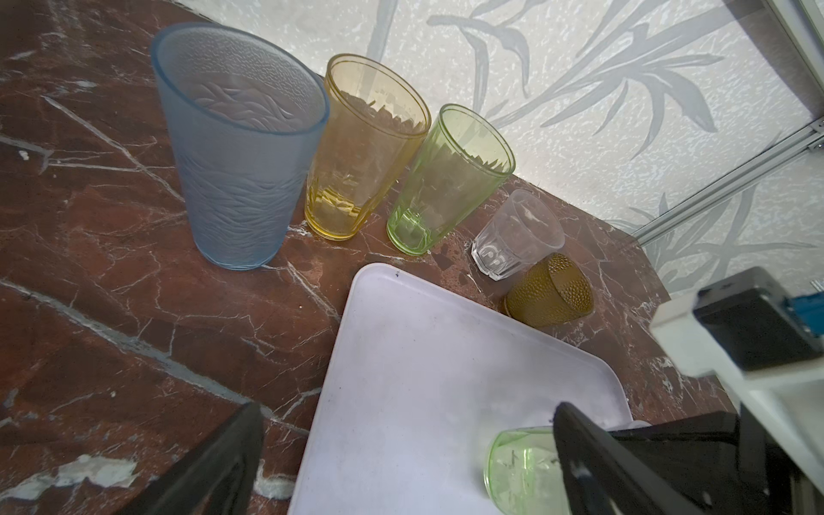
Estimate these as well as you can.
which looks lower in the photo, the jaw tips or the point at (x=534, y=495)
the point at (x=534, y=495)

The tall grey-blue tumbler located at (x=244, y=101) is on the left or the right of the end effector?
left

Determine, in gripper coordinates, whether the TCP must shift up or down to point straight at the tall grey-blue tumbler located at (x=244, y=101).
up

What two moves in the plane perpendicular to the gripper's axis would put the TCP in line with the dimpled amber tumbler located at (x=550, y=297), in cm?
right: 15.2 cm, down: 9.0 cm

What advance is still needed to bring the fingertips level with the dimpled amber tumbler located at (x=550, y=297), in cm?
19.7 cm

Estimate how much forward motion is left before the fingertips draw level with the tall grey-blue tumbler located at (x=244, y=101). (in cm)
16.0 cm

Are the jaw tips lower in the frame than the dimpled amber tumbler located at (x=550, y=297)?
yes

